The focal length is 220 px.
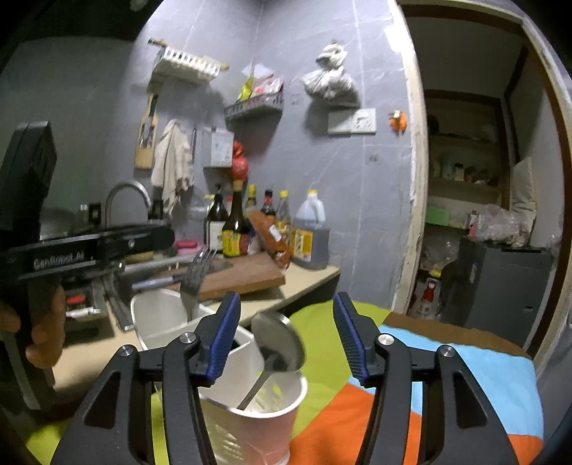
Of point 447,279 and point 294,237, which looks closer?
point 294,237

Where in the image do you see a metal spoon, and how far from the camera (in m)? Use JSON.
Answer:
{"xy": [277, 345], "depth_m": 0.116}

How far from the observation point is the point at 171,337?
158mm

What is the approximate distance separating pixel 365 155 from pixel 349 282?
43.0 centimetres

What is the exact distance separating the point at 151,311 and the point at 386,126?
74.7cm

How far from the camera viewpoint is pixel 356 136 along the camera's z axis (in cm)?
64.5

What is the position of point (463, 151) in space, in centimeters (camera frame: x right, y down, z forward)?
(153.6, -75.0, 128.9)

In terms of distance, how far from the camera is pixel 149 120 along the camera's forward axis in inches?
23.07

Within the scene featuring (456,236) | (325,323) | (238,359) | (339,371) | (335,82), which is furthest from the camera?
(456,236)

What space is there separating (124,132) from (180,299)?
0.693m

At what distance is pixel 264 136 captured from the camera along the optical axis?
87.4 centimetres

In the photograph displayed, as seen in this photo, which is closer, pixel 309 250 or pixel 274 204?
pixel 309 250

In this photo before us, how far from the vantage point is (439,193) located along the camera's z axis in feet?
4.932

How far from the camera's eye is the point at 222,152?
81.6 cm

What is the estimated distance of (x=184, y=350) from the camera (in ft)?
0.224

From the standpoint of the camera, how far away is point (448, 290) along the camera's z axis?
47.52 inches

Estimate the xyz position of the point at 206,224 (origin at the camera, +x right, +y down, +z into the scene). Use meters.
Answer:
(-0.314, -0.060, 0.850)

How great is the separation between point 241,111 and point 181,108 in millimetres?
253
